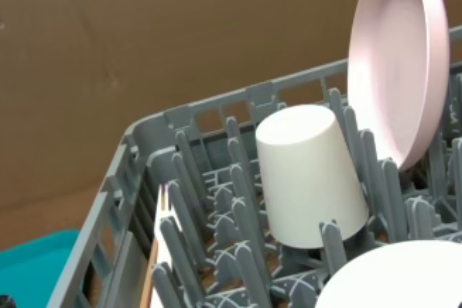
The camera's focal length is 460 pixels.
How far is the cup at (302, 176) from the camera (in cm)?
31.5
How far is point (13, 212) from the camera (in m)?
0.642
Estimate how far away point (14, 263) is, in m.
0.504
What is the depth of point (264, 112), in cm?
50.9
